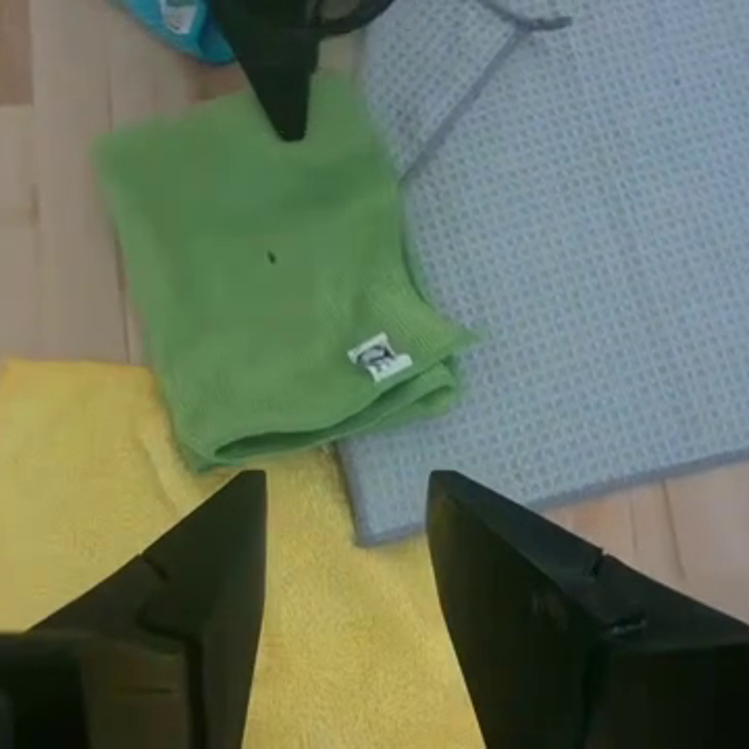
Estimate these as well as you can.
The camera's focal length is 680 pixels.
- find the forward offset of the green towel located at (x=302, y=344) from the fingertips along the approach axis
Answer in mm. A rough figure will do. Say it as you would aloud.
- two hundred thirteen millimetres
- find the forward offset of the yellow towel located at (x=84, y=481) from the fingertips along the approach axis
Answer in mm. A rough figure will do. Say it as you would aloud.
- two hundred three millimetres
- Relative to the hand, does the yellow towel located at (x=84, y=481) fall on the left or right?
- left
